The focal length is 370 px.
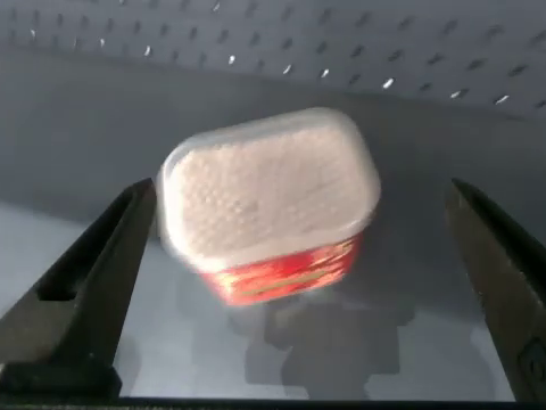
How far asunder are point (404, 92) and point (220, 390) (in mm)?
235

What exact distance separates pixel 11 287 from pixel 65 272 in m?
0.21

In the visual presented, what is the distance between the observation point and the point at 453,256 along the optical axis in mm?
229

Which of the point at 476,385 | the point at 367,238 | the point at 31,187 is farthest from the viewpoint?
the point at 31,187

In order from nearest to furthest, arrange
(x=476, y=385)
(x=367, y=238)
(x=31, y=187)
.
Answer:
(x=476, y=385) → (x=367, y=238) → (x=31, y=187)

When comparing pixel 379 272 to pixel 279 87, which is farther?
pixel 279 87

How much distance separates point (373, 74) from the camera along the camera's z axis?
0.28 metres

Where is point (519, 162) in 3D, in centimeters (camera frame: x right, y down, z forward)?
(16.7, -2.9, 26.2)

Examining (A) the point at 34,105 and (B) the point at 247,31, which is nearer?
(B) the point at 247,31

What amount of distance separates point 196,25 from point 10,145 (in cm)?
19.1

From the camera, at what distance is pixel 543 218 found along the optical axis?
240 mm

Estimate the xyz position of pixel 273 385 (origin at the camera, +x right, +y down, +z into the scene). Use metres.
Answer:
(0.000, 0.094, 0.198)

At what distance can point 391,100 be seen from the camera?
0.29 m

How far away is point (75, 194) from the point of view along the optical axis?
0.29 metres

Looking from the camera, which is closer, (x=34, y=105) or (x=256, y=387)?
(x=256, y=387)

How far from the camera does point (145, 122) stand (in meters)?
0.32

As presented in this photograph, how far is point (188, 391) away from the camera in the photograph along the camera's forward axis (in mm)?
201

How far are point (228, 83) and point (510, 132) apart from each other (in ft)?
0.72

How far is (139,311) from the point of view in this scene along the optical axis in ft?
0.74

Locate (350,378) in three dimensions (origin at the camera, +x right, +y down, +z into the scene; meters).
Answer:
(0.040, 0.090, 0.197)

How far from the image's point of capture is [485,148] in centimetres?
27.1

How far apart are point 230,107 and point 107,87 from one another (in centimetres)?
12.4

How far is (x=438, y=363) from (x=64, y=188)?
0.28 m
